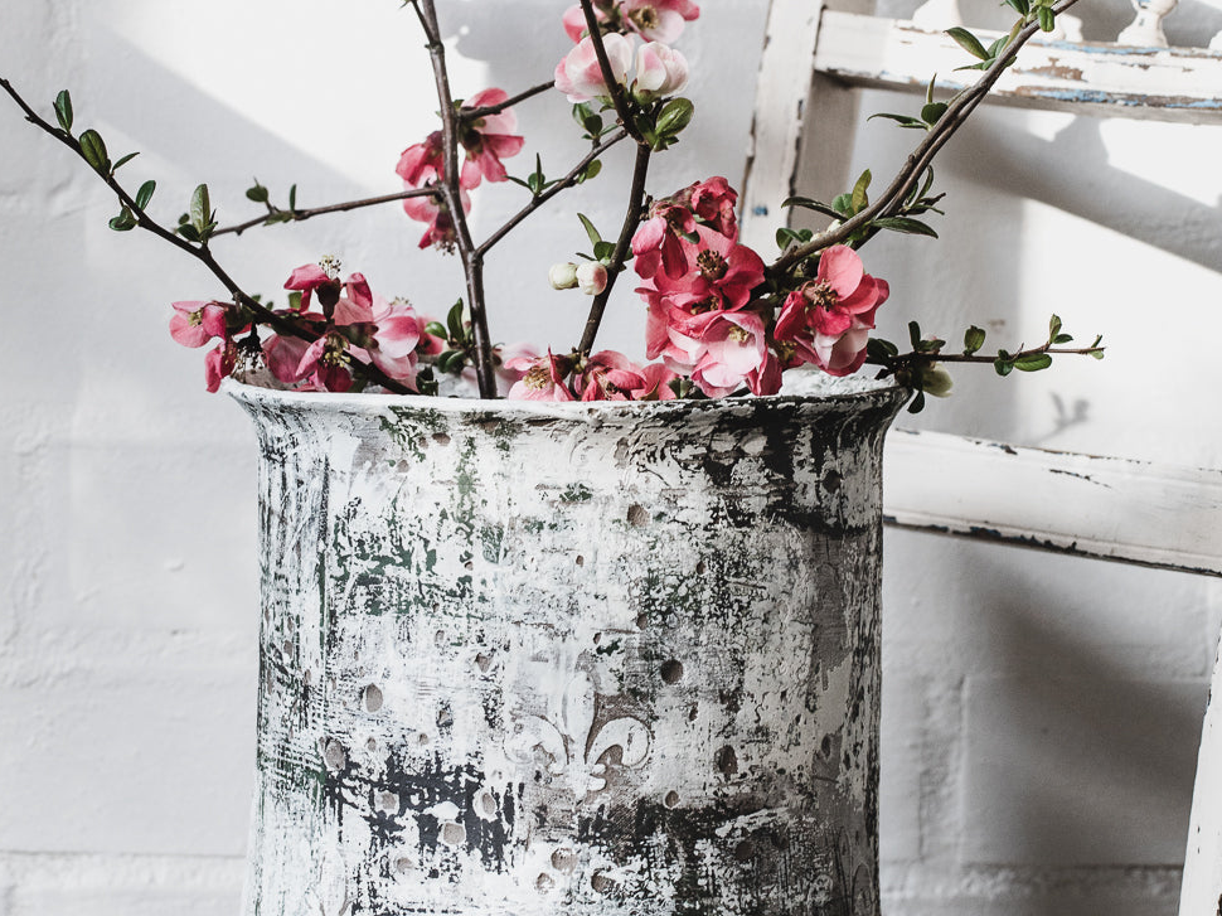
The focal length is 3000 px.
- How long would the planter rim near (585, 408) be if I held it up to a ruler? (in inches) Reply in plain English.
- The longest measurement of the planter rim near (585, 408) is around 10.1 in.
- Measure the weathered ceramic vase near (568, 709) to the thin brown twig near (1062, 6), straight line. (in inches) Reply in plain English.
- The weathered ceramic vase near (568, 709) and the thin brown twig near (1062, 6) are 13.2 in apart.
